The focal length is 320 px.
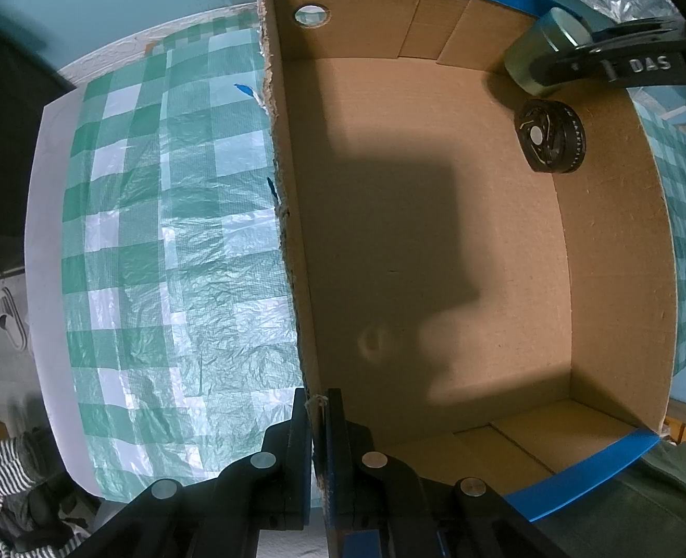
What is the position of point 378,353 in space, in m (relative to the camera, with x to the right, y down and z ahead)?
(0.024, 0.048, 0.202)

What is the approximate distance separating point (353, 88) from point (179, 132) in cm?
13.3

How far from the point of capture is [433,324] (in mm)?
207

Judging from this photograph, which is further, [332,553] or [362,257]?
[362,257]

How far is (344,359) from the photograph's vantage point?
0.199 meters

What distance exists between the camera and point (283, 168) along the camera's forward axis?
0.310ft

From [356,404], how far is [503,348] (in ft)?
0.385

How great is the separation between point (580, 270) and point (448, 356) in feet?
0.453

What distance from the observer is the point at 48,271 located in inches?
7.02

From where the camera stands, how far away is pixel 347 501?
63 mm

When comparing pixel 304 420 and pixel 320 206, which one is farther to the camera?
pixel 320 206

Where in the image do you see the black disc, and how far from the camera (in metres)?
[550, 137], 0.186 metres

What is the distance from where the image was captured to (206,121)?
0.651 ft

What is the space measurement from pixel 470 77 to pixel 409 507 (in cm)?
29.7

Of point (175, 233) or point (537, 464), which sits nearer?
point (537, 464)

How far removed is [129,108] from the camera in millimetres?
192

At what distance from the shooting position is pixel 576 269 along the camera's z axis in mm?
214

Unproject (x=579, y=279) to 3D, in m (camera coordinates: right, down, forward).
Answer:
(0.196, -0.006, 0.211)
